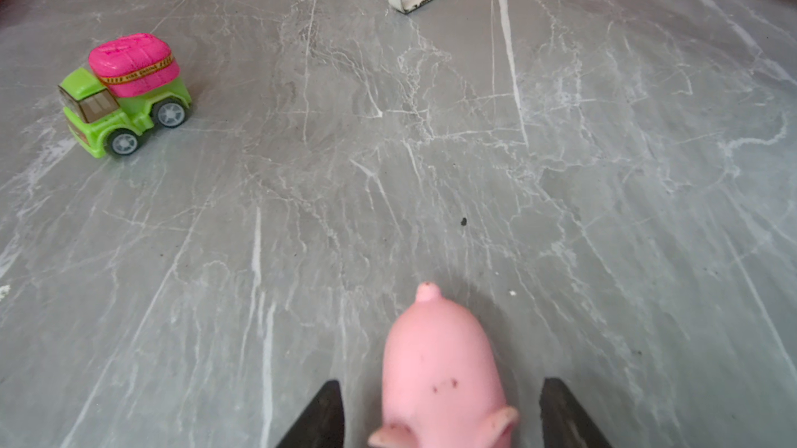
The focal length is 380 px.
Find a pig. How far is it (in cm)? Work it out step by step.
Pixel: (441, 437)
Opposite edges: (382, 397), (517, 422)
Size in the image = √((517 − 382)² + (422 − 397)²) = 137 px
True size ≈ 3.2 cm
Distance from the camera = focal length × true size ÷ size in the image = 380 × 3.2 ÷ 137 = 8.9 cm
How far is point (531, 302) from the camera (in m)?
0.125
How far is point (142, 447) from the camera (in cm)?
10.6
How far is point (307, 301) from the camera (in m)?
0.129
